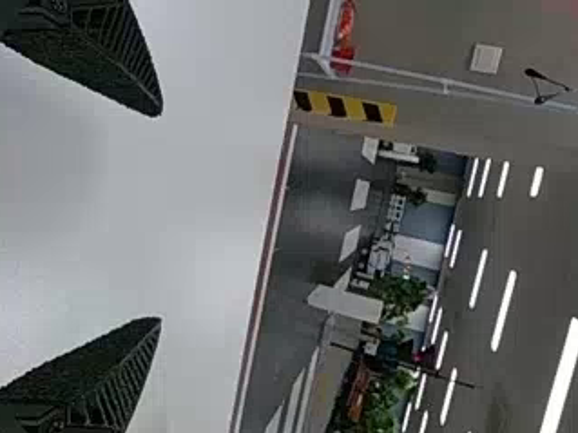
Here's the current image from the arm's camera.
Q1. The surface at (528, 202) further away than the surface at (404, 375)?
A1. Nope

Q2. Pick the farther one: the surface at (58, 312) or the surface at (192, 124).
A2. surface at (192, 124)

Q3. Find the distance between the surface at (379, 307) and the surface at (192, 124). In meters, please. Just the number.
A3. 4.78

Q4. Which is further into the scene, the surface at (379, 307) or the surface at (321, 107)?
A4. surface at (379, 307)

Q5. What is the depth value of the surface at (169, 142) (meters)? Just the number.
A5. 0.29

